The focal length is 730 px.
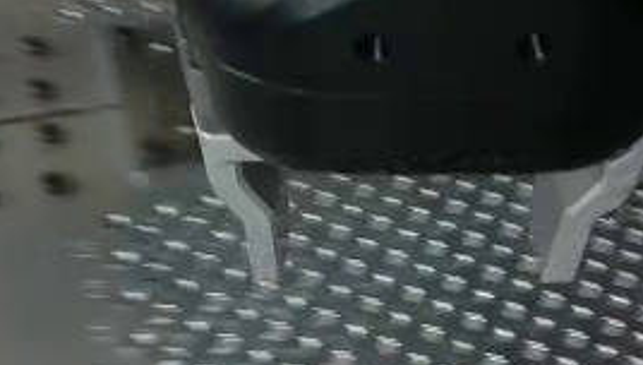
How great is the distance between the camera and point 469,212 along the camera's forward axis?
340 millimetres

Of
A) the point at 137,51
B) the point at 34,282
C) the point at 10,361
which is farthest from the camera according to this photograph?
the point at 137,51

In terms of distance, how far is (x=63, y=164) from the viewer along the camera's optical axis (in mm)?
328

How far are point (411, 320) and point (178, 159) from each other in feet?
0.418

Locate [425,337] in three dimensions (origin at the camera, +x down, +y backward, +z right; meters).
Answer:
(0.063, -0.293, 0.043)

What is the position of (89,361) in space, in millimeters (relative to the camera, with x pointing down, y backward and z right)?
(66, -269, -85)

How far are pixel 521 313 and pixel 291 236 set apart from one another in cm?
10.5

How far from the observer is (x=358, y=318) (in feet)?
0.967

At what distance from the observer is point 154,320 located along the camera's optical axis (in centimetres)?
28.3

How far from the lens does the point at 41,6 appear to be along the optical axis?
39.5cm

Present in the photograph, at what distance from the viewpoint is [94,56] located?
373mm

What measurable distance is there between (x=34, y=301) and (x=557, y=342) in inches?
8.28

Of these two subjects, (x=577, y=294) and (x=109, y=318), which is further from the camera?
(x=577, y=294)

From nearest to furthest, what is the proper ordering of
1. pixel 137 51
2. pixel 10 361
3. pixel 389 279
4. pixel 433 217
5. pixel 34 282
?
pixel 10 361
pixel 34 282
pixel 389 279
pixel 433 217
pixel 137 51

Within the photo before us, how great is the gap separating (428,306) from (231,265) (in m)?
0.084

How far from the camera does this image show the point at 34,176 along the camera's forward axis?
0.321 meters

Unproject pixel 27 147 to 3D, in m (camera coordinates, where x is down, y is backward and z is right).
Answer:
(-0.015, -0.332, -0.129)

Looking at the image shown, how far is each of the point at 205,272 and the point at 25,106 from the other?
0.123m

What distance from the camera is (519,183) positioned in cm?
35.4

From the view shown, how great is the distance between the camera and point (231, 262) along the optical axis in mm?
305

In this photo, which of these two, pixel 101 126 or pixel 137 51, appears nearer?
pixel 101 126

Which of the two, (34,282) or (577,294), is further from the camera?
(577,294)
